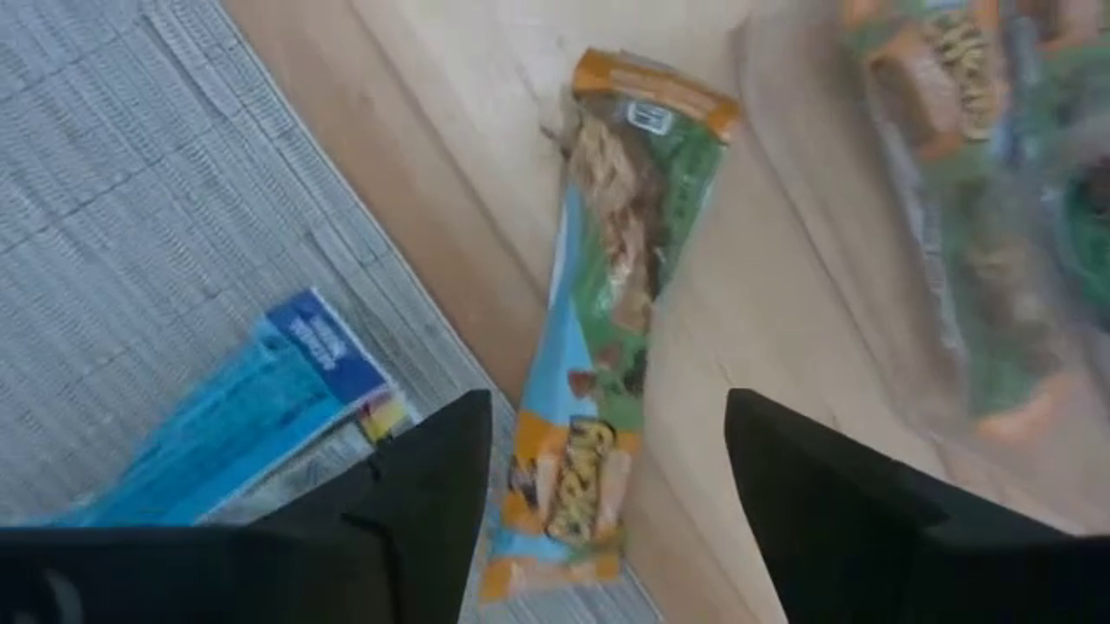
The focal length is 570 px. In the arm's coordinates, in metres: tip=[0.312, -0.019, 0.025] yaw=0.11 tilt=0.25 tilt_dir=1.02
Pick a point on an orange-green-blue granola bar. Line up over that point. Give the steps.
Orange-green-blue granola bar: pixel (607, 330)
Where the gripper would land: (581, 372)
Gap right in the image ≈ 0.006 m
Gap up in the image ≈ 0.010 m
Image right, in the arm's axes = (cos(yaw), sin(yaw)) = (cos(0.11), sin(0.11)) = (0.994, 0.110)
Image up, in the arm's axes = (-sin(yaw), cos(yaw)) = (-0.110, 0.994)
Move = gap right * image right + gap up * image up = 0.006 * (0.994, 0.110) + 0.010 * (-0.110, 0.994) = (0.005, 0.011) m
Target = tip + move = (0.312, -0.019) + (0.005, 0.011) = (0.317, -0.008) m
Distance to move = sqrt(0.005^2 + 0.011^2) = 0.012 m
Lined up before the move (within 0.02 m)? 0.012 < 0.02, so yes
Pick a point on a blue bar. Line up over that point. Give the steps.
Blue bar: pixel (261, 416)
Where the gripper would land: (581, 372)
Gap right in the image ≈ -0.073 m
Gap up in the image ≈ -0.006 m
Image right, in the arm's axes = (cos(yaw), sin(yaw)) = (cos(0.11), sin(0.11)) = (0.994, 0.110)
Image up, in the arm's axes = (-sin(yaw), cos(yaw)) = (-0.110, 0.994)
Move = gap right * image right + gap up * image up = -0.073 * (0.994, 0.110) + (-0.006) * (-0.110, 0.994) = (-0.072, -0.014) m
Target = tip + move = (0.312, -0.019) + (-0.072, -0.014) = (0.240, -0.033) m
Distance to move = sqrt((-0.072)^2 + (-0.014)^2) = 0.073 m
Lined up before the move (within 0.02 m)? 0.073 >= 0.02, so no
